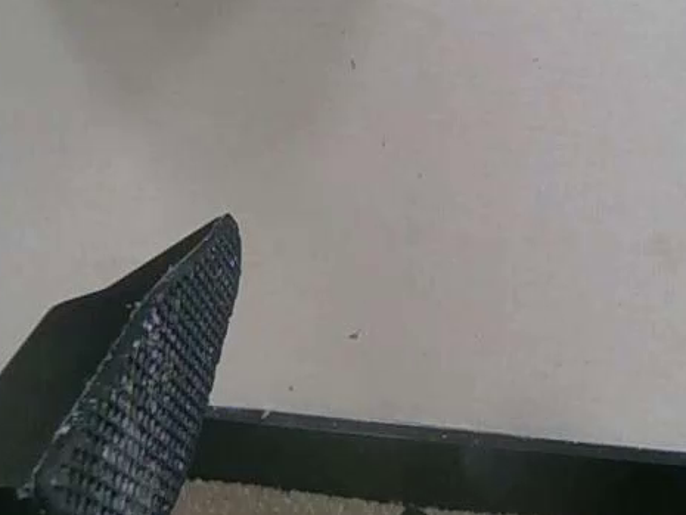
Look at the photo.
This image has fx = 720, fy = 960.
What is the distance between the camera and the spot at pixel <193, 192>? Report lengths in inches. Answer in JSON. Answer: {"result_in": 20.3}
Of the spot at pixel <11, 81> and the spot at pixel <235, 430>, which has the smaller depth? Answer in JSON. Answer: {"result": "spot at pixel <11, 81>"}
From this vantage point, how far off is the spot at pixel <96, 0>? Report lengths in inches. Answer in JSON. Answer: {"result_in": 18.6}
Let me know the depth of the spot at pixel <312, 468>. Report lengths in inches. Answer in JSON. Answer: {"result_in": 23.3}
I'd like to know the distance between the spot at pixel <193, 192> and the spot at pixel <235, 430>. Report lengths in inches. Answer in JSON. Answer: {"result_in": 6.1}
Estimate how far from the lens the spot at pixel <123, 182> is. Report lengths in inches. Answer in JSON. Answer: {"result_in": 20.6}
